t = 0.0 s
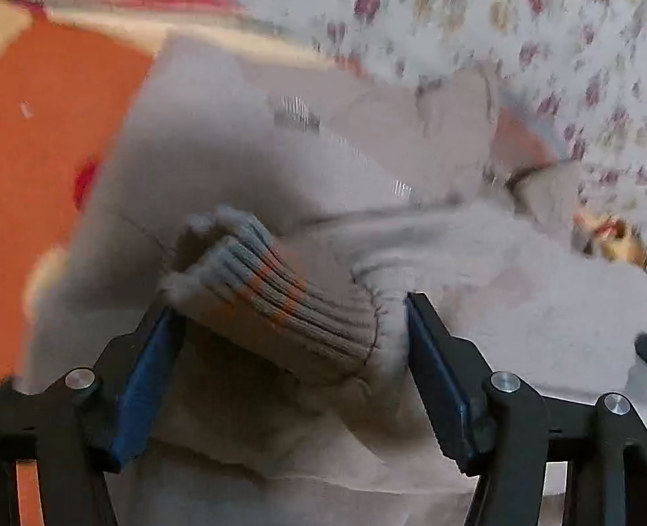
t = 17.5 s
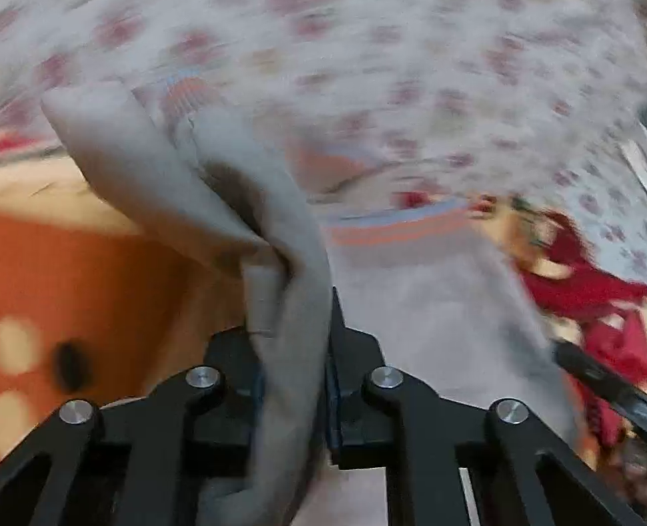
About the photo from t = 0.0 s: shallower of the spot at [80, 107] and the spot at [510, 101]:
The spot at [80, 107]
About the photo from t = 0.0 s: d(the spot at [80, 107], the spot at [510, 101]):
312 mm
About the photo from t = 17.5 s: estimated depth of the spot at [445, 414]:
78 mm
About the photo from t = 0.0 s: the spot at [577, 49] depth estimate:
285 mm
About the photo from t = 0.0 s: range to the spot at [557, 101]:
310 mm
